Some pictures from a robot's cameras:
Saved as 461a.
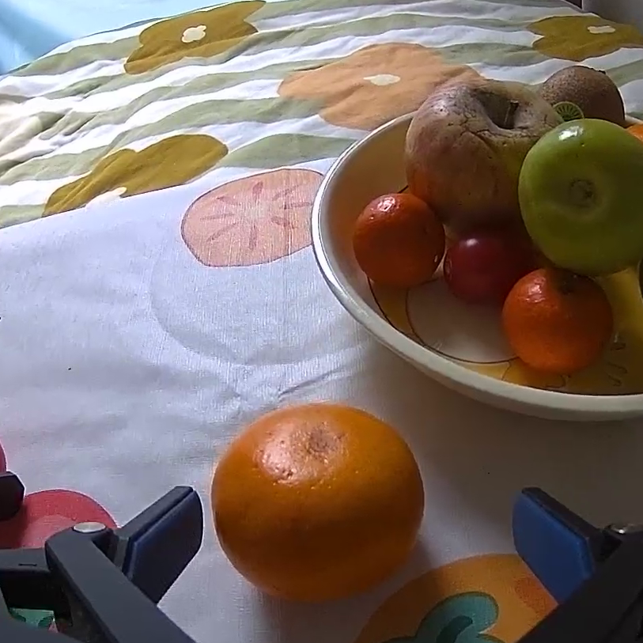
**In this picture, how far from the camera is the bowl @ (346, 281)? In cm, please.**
19.9

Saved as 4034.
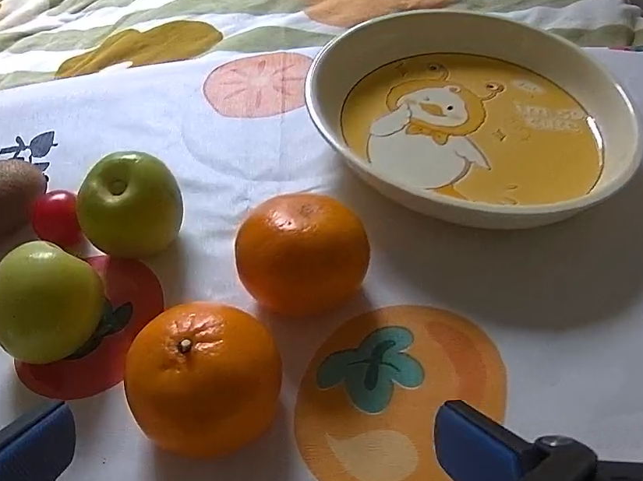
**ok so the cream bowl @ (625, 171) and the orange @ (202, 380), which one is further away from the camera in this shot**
cream bowl

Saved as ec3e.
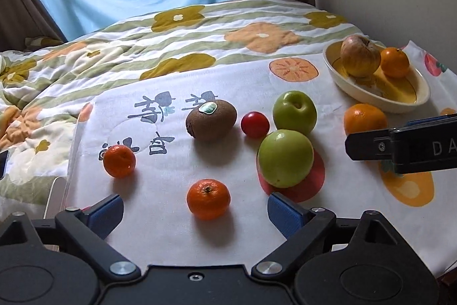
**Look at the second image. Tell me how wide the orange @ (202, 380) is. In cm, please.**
5.8

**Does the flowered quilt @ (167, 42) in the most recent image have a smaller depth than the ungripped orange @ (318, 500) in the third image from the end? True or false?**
False

